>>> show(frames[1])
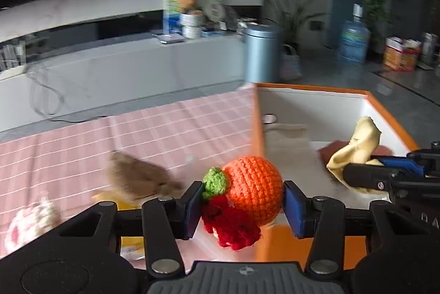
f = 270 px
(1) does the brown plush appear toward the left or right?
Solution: left
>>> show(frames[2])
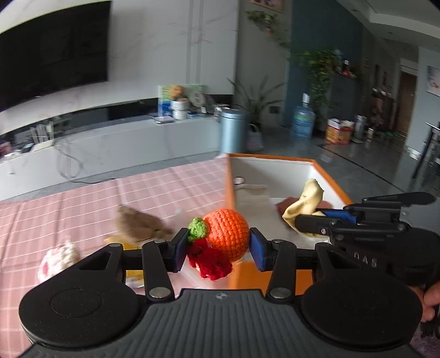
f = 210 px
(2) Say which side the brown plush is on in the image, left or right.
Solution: left
